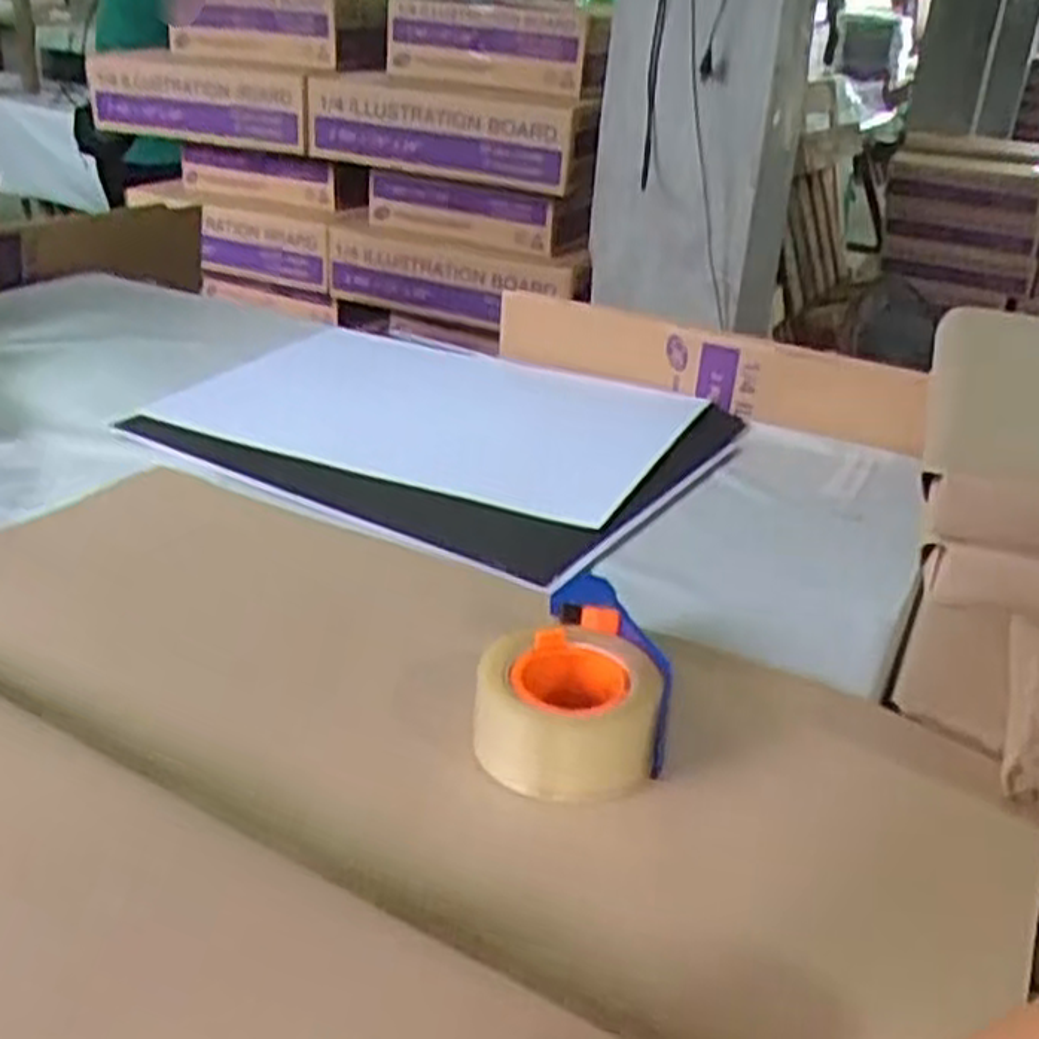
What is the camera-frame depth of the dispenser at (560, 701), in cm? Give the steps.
Opposite edges: (580, 575), (580, 802)
Actual size across the line of sight ≈ 14.1 cm
Size in pixels = 802 − 575 = 227 px
Focal length ≈ 1070 px
Depth = focal length × actual size ÷ size in pixels = 1070 × 14.1 ÷ 227 = 66.5 cm
